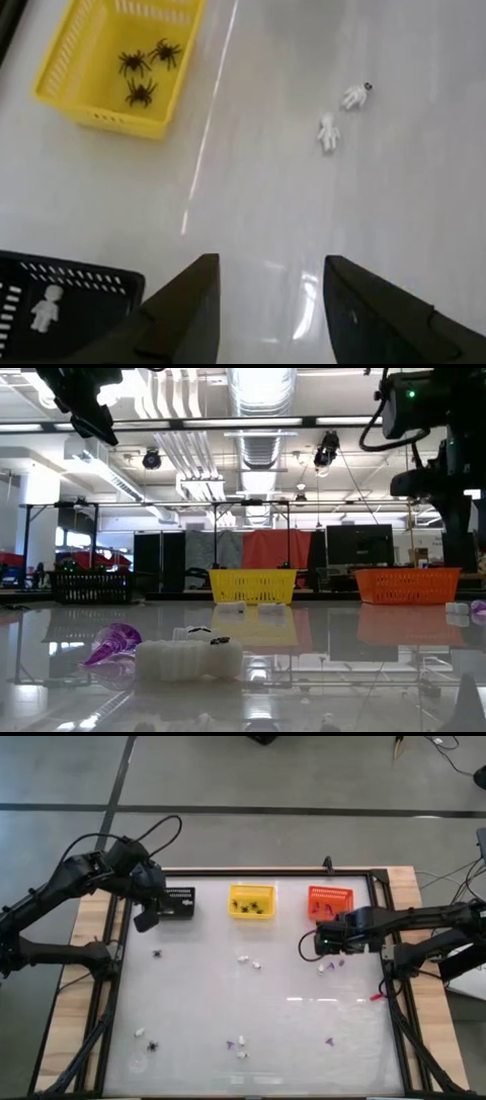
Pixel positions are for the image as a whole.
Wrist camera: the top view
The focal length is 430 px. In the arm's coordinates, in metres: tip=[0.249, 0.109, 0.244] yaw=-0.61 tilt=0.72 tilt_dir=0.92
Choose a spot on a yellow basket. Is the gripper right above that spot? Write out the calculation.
Yellow basket: at (120, 44)
Spot straight below the gripper: (239, 335)
Gap right in the picture ≈ -0.114 m
Gap up in the picture ≈ 0.267 m
Picture right, in the arm's axes = (cos(yaw), sin(yaw)) = (cos(-0.61), sin(-0.61)) = (0.820, -0.573)
Picture up, in the arm's axes = (-sin(yaw), cos(yaw)) = (0.573, 0.820)
Move = gap right × picture right + gap up × picture up = -0.114 × (0.820, -0.573) + 0.267 × (0.573, 0.820) = (0.060, 0.284) m
Target = tip + move = (0.249, 0.109) + (0.060, 0.284) = (0.309, 0.393) m
Distance to move = √(0.060² + 0.284²) = 0.290 m
Lined up (within 0.02 m)? 0.290 ≥ 0.02, so no
